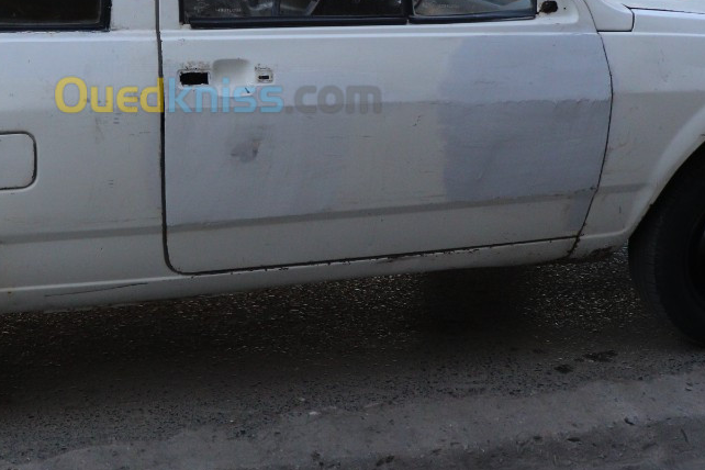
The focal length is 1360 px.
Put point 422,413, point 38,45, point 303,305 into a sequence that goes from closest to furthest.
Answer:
point 38,45
point 422,413
point 303,305

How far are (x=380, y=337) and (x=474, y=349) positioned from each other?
309 mm

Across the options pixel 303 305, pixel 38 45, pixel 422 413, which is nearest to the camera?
pixel 38 45

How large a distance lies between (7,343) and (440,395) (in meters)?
1.39

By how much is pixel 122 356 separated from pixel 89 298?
743 millimetres

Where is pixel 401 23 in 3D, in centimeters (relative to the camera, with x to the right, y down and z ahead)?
(14, -58, 375)

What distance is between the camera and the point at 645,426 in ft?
13.2

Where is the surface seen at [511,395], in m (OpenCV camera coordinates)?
(0.46, 0.47, 4.17)

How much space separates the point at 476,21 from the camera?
383cm

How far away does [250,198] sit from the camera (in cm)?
362

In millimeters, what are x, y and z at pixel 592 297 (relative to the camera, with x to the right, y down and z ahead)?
(858, 216, 5052)

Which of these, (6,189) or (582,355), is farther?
(582,355)

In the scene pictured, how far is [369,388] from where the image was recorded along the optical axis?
418cm

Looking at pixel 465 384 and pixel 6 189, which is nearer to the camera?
pixel 6 189

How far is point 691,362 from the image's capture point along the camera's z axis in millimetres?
4475

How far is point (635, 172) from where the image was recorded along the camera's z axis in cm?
407

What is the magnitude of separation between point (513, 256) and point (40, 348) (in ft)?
4.99

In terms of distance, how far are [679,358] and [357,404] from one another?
1120mm

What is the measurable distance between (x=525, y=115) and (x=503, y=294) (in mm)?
1288

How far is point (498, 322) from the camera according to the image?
4759 mm

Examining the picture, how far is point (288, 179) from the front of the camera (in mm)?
3641

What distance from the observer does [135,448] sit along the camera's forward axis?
3.69 meters
